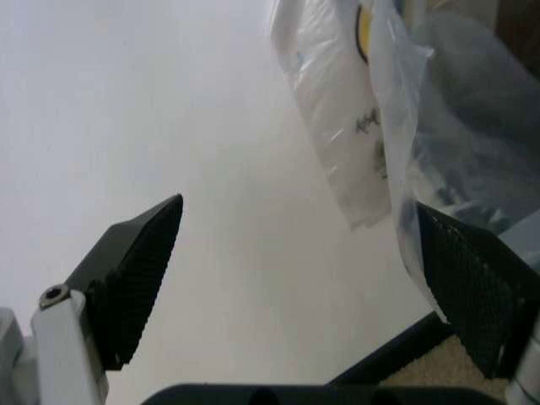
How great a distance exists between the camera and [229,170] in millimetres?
408

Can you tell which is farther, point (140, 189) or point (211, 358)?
point (211, 358)

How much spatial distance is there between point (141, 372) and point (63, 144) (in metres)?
0.33

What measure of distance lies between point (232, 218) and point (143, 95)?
0.600ft

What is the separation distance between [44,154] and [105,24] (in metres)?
0.18

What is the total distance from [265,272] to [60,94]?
35.8 cm

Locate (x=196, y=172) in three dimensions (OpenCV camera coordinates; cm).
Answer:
(-11.0, -3.7, 41.0)

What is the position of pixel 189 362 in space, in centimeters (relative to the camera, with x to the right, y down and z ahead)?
(-15.1, 22.0, 51.1)

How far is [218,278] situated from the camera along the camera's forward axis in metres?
0.46

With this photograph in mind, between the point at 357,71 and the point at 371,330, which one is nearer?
the point at 357,71

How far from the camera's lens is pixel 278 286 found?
462 mm

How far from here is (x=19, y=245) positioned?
1.454 ft

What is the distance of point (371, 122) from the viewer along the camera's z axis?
0.37m

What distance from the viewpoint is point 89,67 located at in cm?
36.9

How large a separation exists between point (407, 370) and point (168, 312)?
43.4 centimetres

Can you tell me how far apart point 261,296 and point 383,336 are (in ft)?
0.74

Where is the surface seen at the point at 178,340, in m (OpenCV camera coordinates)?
(-0.167, 0.184, 0.496)

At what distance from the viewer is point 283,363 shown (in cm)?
50.8

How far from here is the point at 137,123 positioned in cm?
39.0

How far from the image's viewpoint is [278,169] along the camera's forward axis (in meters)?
0.41
